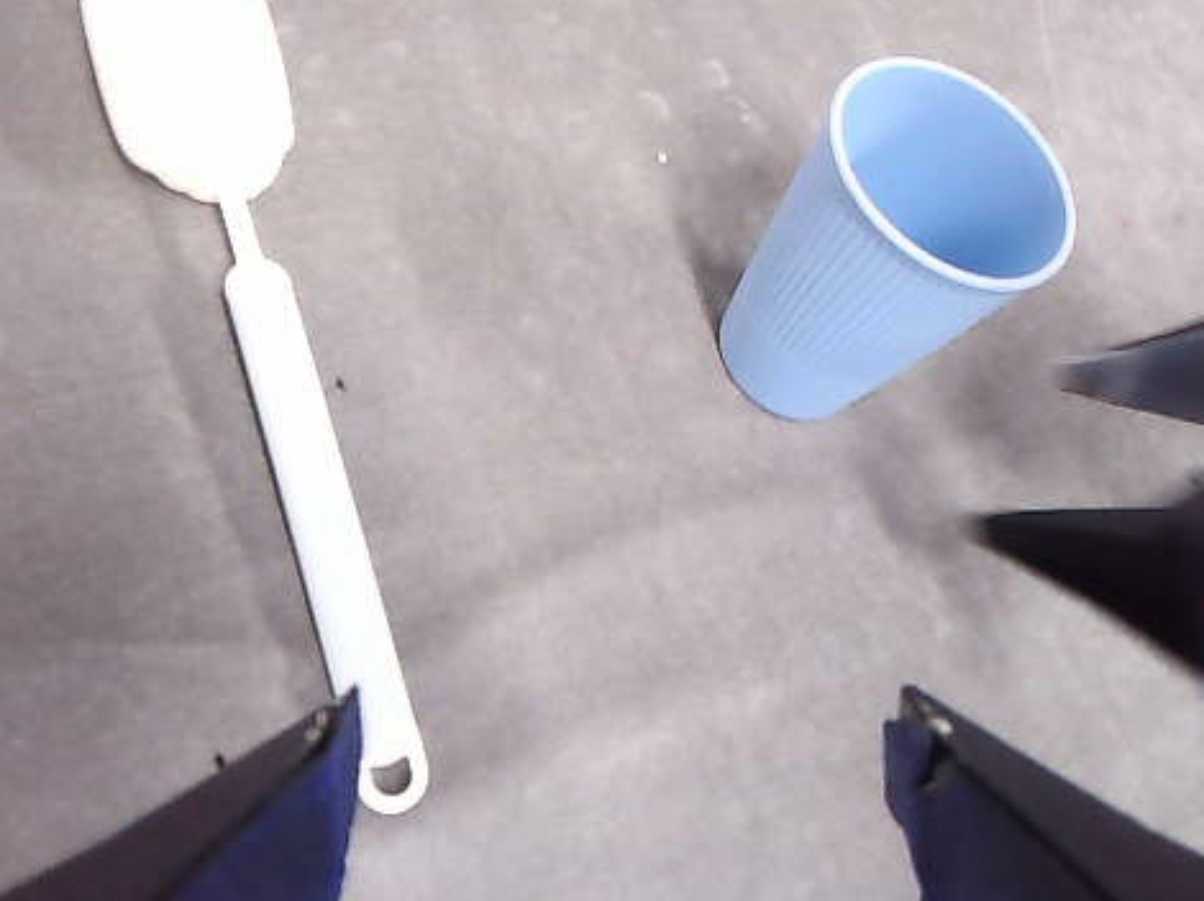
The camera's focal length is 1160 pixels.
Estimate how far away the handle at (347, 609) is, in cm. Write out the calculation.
Physical size ≈ 16.8 cm
Endpoints: (253, 260), (402, 811)
Apparent size = sqrt((402 - 253)^2 + (811 - 260)^2) = 571 px
Depth = focal length * physical size / apparent size = 1160 * 16.8 / 571 = 34.1 cm
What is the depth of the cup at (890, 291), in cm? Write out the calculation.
Physical size ≈ 11.5 cm
Endpoints: (829, 412), (993, 94)
Apparent size = sqrt((993 - 829)^2 + (412 - 94)^2) = 358 px
Depth = focal length * physical size / apparent size = 1160 * 11.5 / 358 = 37.3 cm
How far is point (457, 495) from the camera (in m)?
0.36
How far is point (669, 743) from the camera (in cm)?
35.5
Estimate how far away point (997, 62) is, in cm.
56.5
